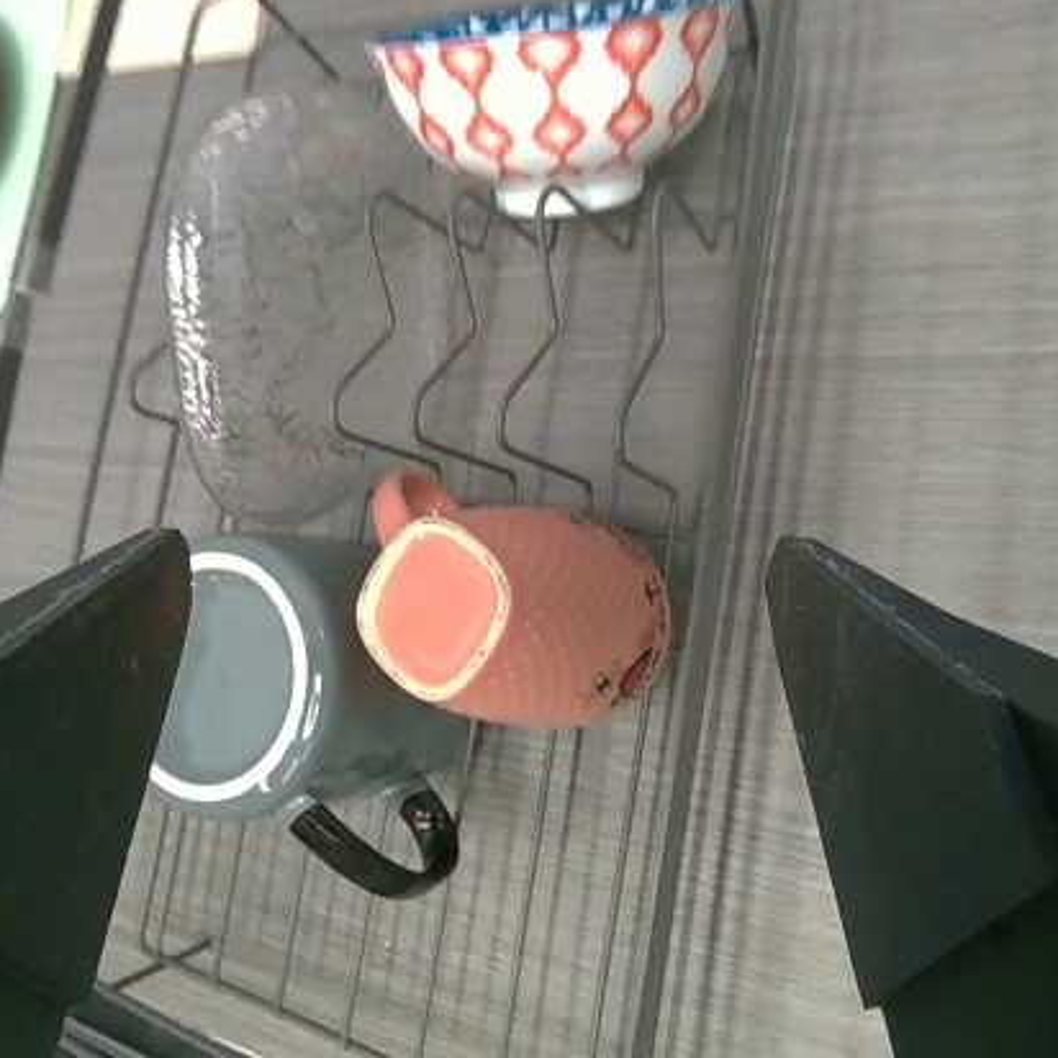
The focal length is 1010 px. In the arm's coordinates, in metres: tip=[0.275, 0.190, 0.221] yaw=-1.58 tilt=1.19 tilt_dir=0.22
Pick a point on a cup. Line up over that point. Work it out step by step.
Cup: pixel (527, 625)
Going straight down, the gripper lands at: (791, 638)
Offset right in the image ≈ -0.042 m
Offset up in the image ≈ -0.001 m
Image right, in the arm's axes = (cos(yaw), sin(yaw)) = (cos(-1.58), sin(-1.58)) = (-0.009, -1.000)
Image up, in the arm's axes = (-sin(yaw), cos(yaw)) = (1.000, -0.009)
Move = offset right × image right + offset up × image up = -0.042 × (-0.009, -1.000) + (-0.001) × (1.000, -0.009) = (-0.001, 0.042) m
New position = tip + move = (0.275, 0.190) + (-0.001, 0.042) = (0.274, 0.232) m
Length of the move = √((-0.001)² + 0.042²) = 0.042 m
Lined up already (within 0.02 m)? 0.042 ≥ 0.02, so no
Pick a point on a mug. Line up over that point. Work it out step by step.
Mug: pixel (245, 686)
Going straight down, the gripper lands at: (791, 638)
Offset right in the image ≈ -0.128 m
Offset up in the image ≈ -0.016 m
Image right, in the arm's axes = (cos(yaw), sin(yaw)) = (cos(-1.58), sin(-1.58)) = (-0.009, -1.000)
Image up, in the arm's axes = (-sin(yaw), cos(yaw)) = (1.000, -0.009)
Move = offset right × image right + offset up × image up = -0.128 × (-0.009, -1.000) + (-0.016) × (1.000, -0.009) = (-0.015, 0.128) m
New position = tip + move = (0.275, 0.190) + (-0.015, 0.128) = (0.260, 0.318) m
Length of the move = √((-0.015)² + 0.128²) = 0.129 m
Lined up already (within 0.02 m)? 0.129 ≥ 0.02, so no
